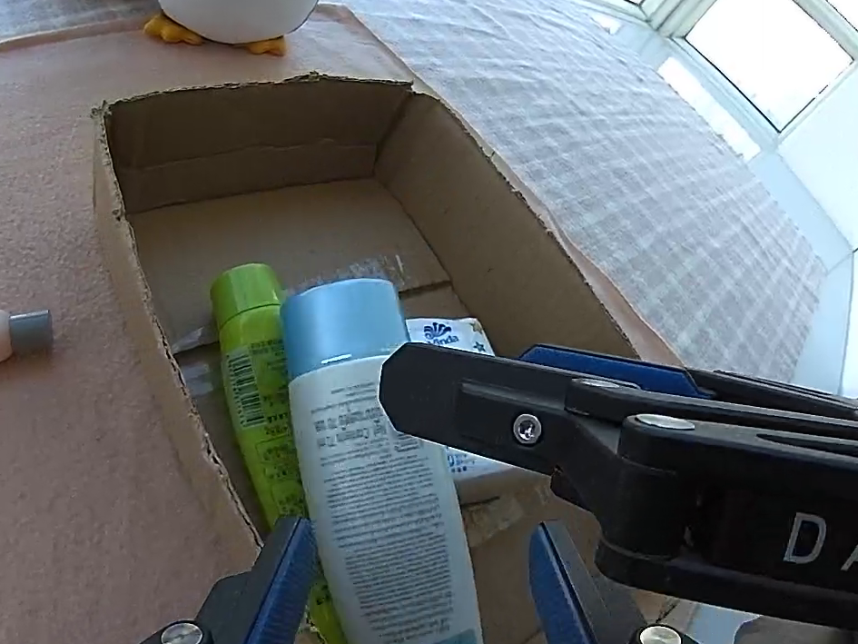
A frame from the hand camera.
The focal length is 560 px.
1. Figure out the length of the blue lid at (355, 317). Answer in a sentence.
The span of the blue lid at (355, 317) along its longest direction is 4.1 cm.
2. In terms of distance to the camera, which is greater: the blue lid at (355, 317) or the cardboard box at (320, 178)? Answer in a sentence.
In this photo, of the blue lid at (355, 317) and the cardboard box at (320, 178), the more distant one is the cardboard box.
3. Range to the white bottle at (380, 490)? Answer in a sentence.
The distance from the camera to the white bottle at (380, 490) is 16.1 cm.
